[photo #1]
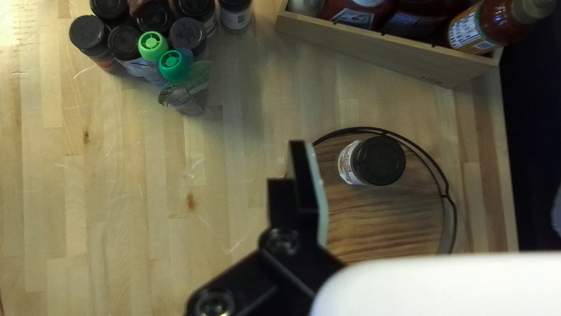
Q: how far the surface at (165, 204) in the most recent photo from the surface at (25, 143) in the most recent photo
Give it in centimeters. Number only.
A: 21.3
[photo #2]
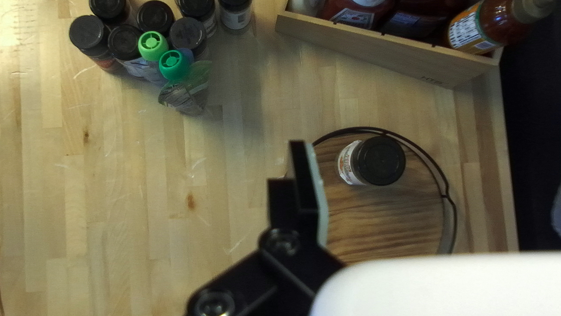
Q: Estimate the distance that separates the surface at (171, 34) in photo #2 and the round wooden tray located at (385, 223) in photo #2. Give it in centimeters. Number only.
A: 37.3
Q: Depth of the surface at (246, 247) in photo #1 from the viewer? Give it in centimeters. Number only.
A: 63.5
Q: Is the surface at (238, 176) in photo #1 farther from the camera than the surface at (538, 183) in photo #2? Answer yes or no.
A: No
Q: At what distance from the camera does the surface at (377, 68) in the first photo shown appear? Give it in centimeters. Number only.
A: 66.8
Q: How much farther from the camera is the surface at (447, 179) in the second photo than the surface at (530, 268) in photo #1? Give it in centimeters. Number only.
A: 58.3
